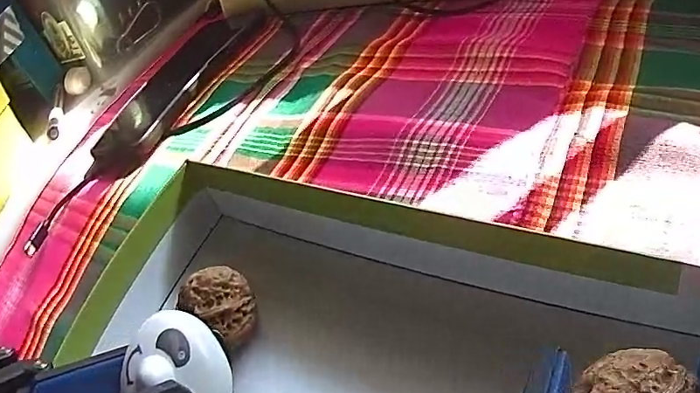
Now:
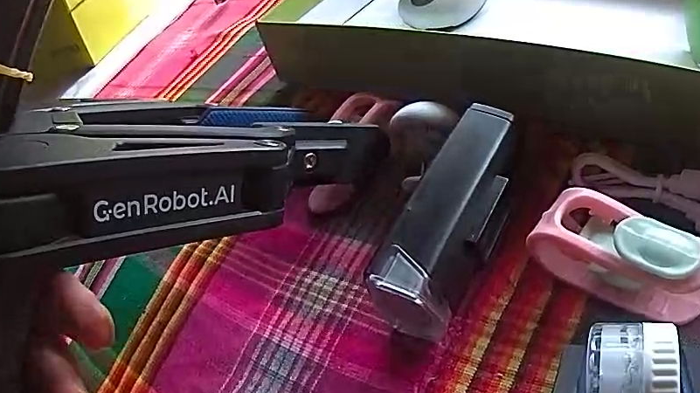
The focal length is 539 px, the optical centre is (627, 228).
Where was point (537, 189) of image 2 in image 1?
out of view
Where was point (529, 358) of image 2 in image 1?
out of view
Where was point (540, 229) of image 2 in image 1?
out of view
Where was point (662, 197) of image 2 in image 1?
out of view
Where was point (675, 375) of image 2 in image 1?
out of view
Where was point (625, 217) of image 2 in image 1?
out of view
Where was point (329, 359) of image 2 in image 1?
out of view
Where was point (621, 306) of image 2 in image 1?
out of view
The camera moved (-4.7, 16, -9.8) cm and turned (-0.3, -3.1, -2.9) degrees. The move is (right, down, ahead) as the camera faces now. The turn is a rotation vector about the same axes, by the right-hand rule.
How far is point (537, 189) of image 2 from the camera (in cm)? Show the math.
In image 1: out of view, so can't triangulate
Estimated depth ≈ 16.9 cm
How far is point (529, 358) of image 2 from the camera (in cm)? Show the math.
In image 1: out of view, so can't triangulate
Estimated depth ≈ 13.3 cm
